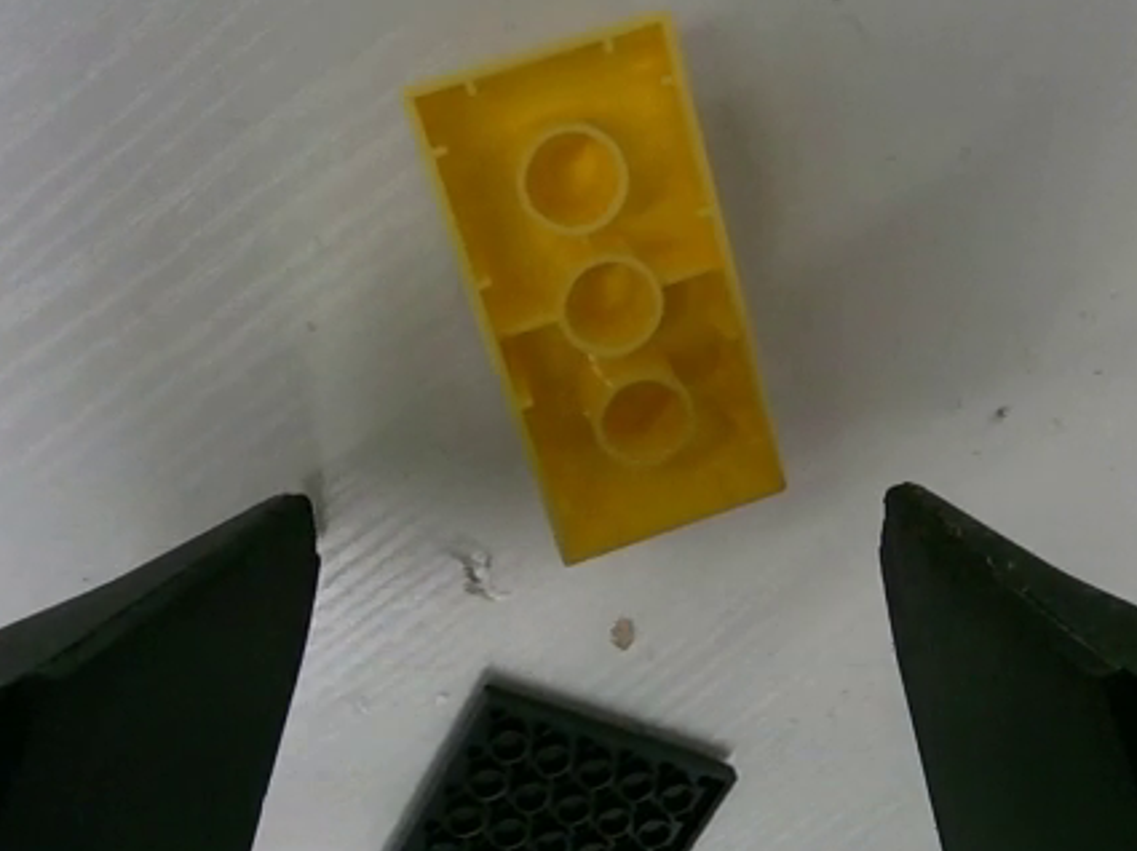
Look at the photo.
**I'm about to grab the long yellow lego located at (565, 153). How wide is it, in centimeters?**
3.1 cm

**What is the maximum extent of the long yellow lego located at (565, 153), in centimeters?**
6.1 cm

